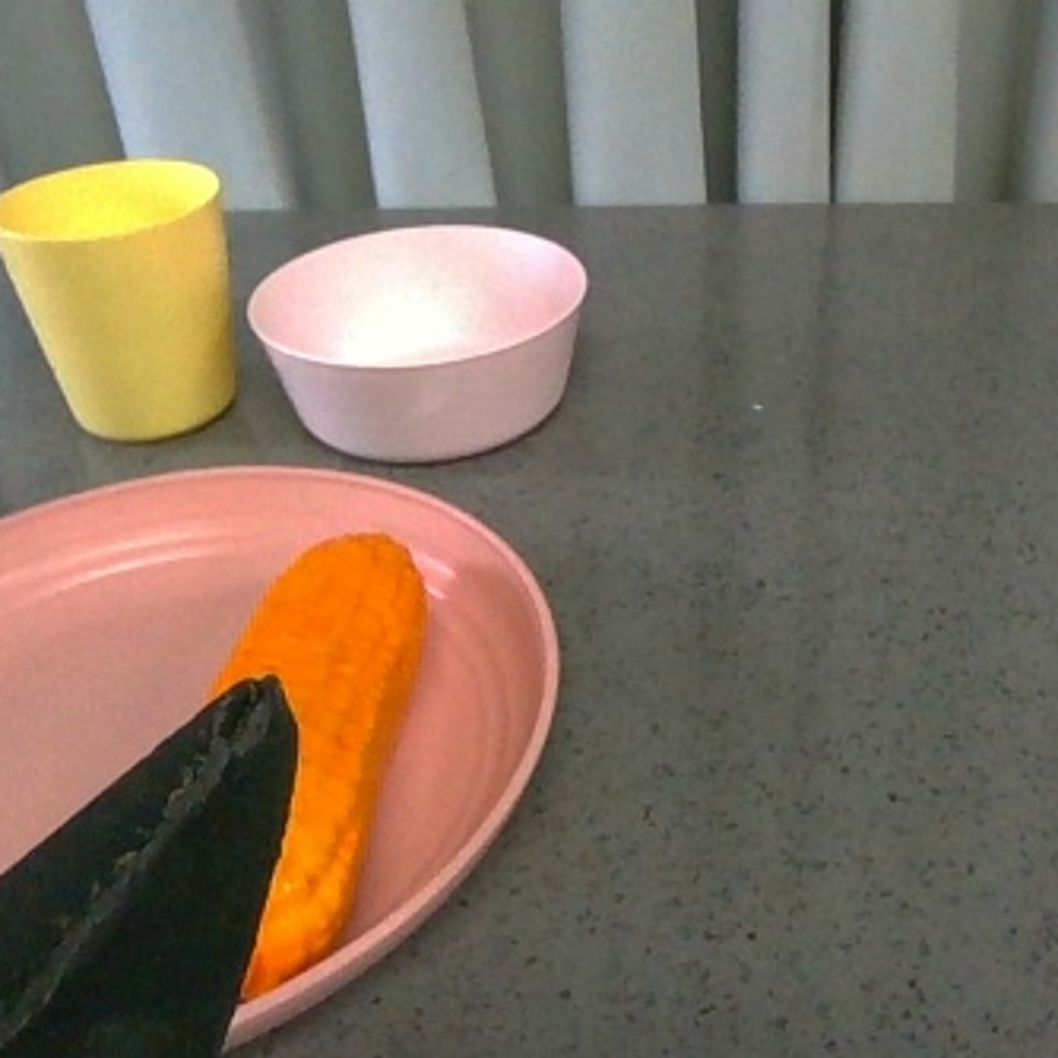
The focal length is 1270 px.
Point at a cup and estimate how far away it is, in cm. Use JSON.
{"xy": [109, 245], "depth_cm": 40.3}
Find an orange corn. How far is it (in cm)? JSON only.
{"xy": [340, 619], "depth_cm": 30.6}
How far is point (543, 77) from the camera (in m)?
0.645
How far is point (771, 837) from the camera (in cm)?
29.1
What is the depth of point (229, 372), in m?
0.470
